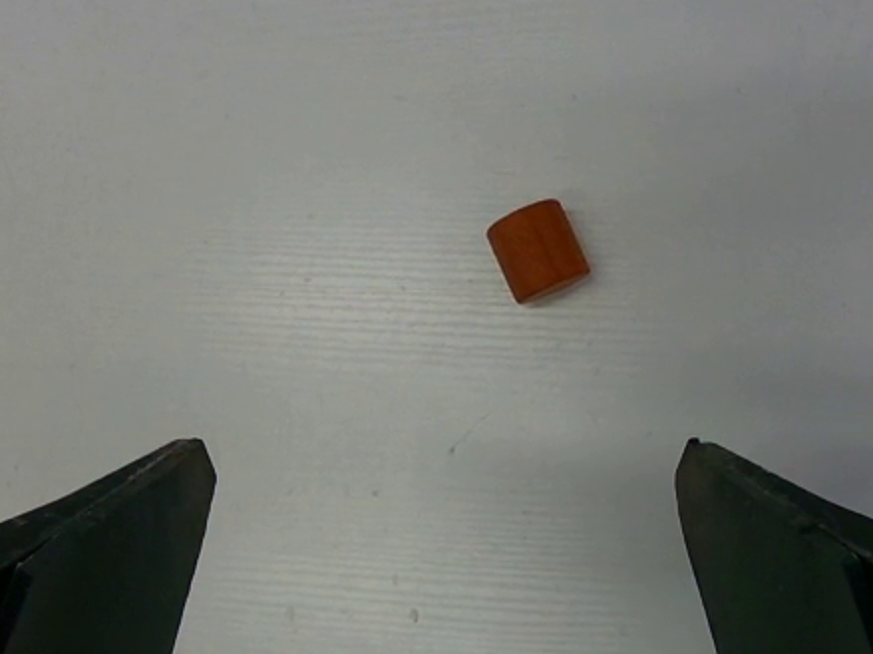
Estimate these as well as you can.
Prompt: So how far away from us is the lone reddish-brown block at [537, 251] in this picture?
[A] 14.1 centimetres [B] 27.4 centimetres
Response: B

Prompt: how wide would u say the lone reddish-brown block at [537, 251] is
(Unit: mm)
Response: 29 millimetres.

